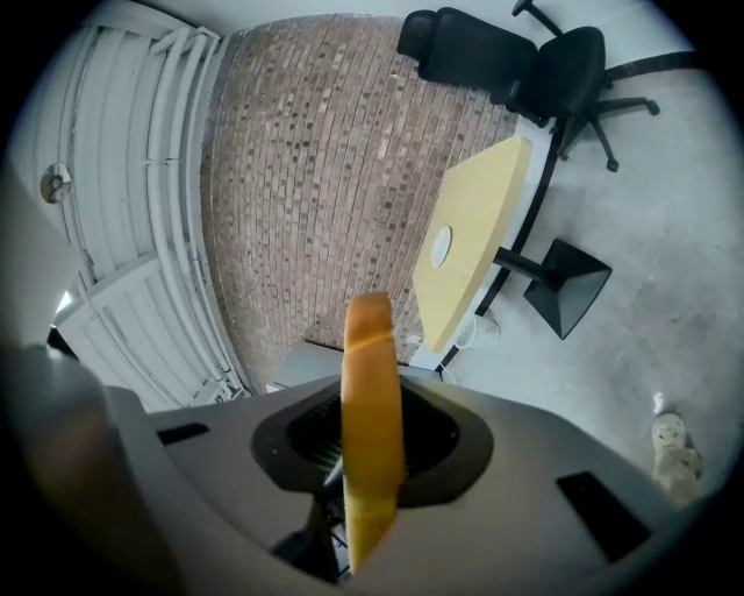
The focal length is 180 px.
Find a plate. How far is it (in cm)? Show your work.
Position in the image: (441, 246)
Opposite edges: (436, 267), (446, 227)
Apparent span = √((446 - 436)² + (267 - 227)²) = 41 px
Real span ≈ 15.4 cm
Depth = focal length × real span / apparent span = 180 × 15.4 / 41 = 67.6 cm
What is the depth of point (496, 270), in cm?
113.0
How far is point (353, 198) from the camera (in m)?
1.044
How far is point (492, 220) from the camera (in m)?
0.342
